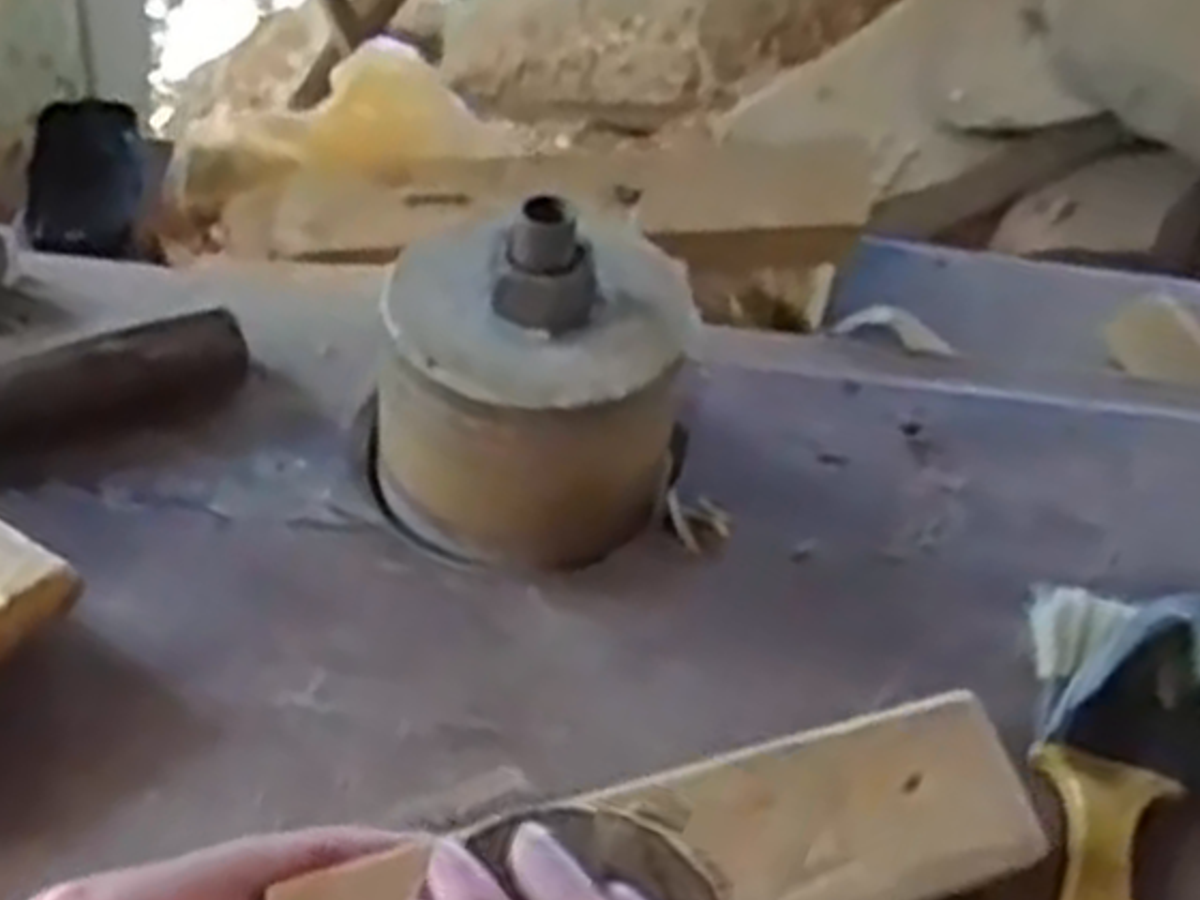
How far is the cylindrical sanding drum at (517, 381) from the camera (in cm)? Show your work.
Edges: (535, 193), (535, 570)
True size ~ 12.7 cm
Size in the image = 570 - 193 = 377 px
Focal length ~ 1660 px
Depth = focal length * true size / size in the image = 1660 * 12.7 / 377 = 55.9 cm
